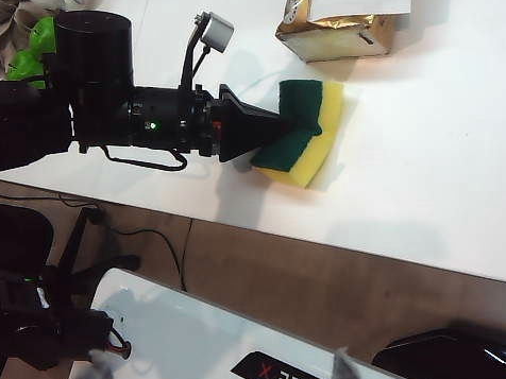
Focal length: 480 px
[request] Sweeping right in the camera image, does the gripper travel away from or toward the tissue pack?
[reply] Toward
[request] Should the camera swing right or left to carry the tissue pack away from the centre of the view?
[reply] Left
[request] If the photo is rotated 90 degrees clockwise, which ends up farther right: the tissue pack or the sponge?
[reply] The tissue pack
